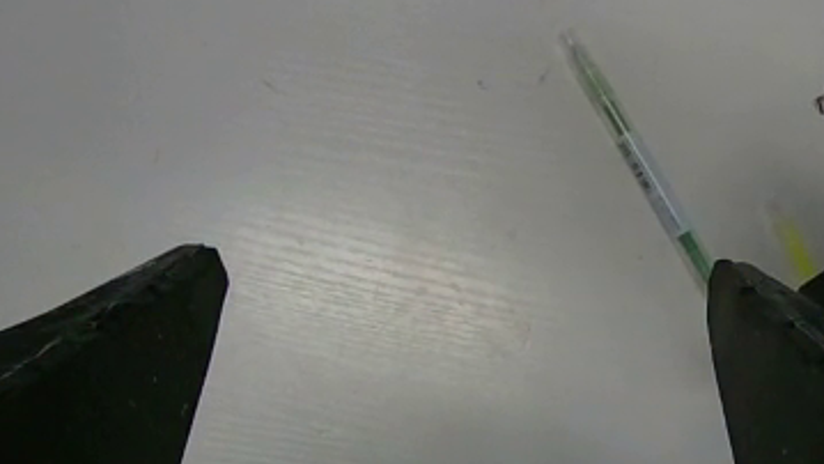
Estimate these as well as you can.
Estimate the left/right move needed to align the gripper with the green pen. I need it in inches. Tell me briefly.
Probably 2.6 in right.

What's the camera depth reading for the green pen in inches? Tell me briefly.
Close to 14.8 in.

